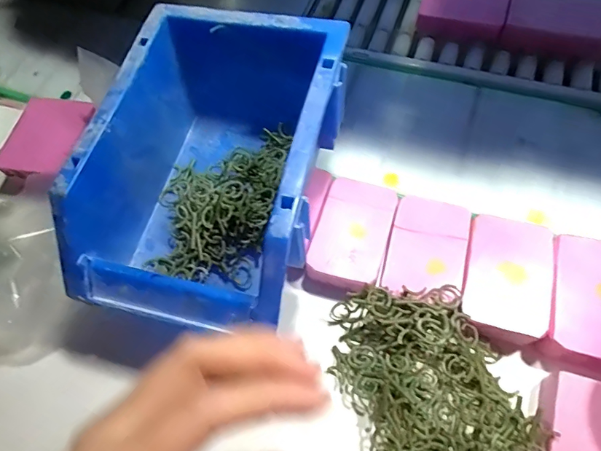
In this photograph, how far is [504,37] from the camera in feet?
1.159

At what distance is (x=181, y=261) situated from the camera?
249 millimetres

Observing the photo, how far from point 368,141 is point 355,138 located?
1.0cm

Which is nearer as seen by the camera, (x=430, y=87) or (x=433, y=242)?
(x=433, y=242)

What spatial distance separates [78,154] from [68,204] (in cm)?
2.5

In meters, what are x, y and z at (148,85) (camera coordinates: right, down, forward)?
(-0.091, -0.083, 0.246)

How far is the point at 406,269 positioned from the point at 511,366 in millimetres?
81

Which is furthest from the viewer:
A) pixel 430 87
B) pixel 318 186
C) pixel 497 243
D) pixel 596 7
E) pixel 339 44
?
pixel 596 7

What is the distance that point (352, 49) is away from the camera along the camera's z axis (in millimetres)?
365

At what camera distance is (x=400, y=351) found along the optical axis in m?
0.236

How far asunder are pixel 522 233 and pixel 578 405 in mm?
97

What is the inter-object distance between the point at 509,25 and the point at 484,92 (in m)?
0.068

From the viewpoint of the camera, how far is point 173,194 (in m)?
0.282

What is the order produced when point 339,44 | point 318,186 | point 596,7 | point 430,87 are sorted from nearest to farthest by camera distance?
point 339,44
point 318,186
point 430,87
point 596,7

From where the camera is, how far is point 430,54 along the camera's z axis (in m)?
0.365

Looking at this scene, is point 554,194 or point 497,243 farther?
point 554,194

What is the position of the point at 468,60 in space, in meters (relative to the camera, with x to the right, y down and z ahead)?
(0.139, -0.137, 0.358)

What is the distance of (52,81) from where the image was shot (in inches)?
14.39

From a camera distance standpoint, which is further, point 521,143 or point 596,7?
point 596,7

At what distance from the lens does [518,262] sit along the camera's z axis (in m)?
0.252

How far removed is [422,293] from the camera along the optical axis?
0.242 metres

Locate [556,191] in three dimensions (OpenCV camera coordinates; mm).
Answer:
(171, -22, 288)

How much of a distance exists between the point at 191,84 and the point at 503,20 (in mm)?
256
